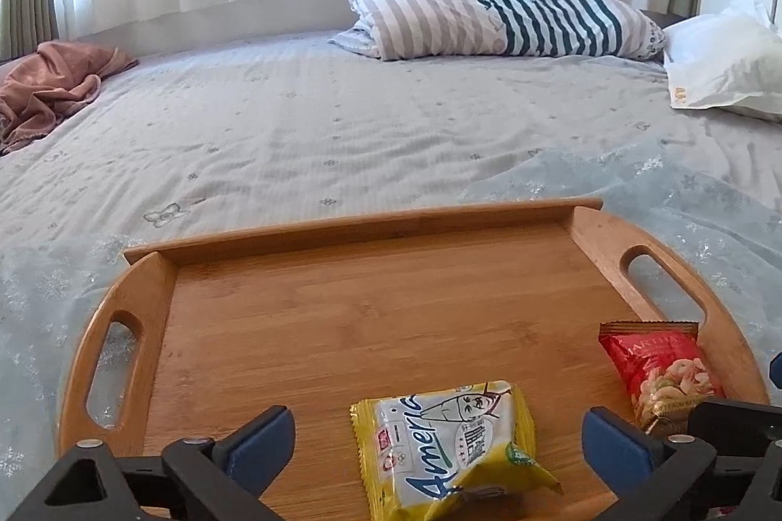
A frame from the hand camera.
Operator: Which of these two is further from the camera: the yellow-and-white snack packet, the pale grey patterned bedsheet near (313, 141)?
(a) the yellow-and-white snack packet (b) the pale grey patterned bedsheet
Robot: b
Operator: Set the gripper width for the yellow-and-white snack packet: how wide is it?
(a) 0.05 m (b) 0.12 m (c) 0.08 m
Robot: c
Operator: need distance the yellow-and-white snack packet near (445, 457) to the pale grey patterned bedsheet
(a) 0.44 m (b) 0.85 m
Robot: a
